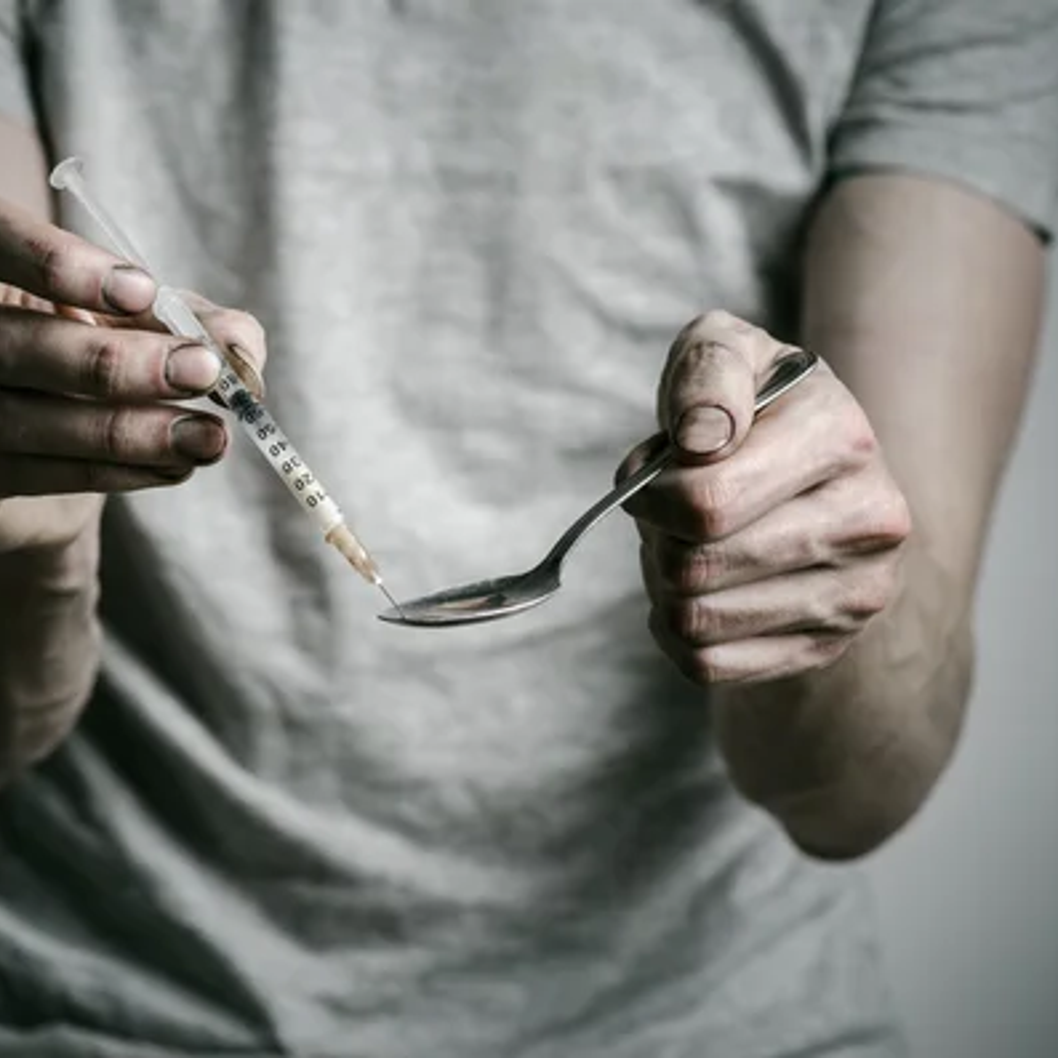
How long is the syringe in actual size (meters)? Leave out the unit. 0.143
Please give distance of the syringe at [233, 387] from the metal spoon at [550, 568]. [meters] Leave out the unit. 0.094
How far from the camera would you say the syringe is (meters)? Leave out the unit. 0.678
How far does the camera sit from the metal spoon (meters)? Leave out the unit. 0.658
